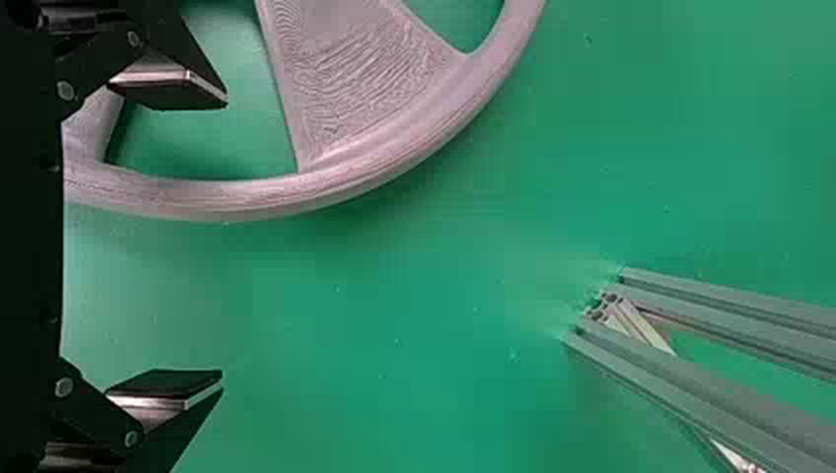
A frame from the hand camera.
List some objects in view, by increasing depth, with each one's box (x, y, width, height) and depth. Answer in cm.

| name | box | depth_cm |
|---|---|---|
| gray aluminum profile | [566, 317, 270, 156] | 14.5 |
| gray aluminum profile | [607, 270, 229, 110] | 16.1 |
| gray aluminum profile | [65, 0, 479, 223] | 20.1 |
| gray aluminum profile | [588, 292, 177, 181] | 24.1 |

